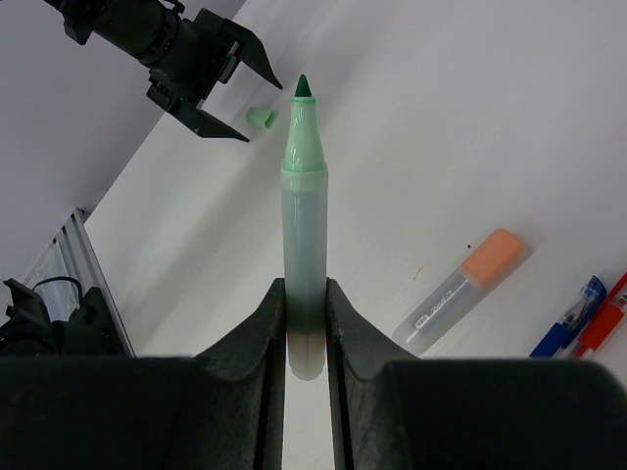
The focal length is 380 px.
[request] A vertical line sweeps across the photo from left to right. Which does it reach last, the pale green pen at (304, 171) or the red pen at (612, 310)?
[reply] the red pen
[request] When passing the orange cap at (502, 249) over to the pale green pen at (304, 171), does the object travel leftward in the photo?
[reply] yes
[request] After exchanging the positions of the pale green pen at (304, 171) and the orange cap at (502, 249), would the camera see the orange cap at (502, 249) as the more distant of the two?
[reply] no
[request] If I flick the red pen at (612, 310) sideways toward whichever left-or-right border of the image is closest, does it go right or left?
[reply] right
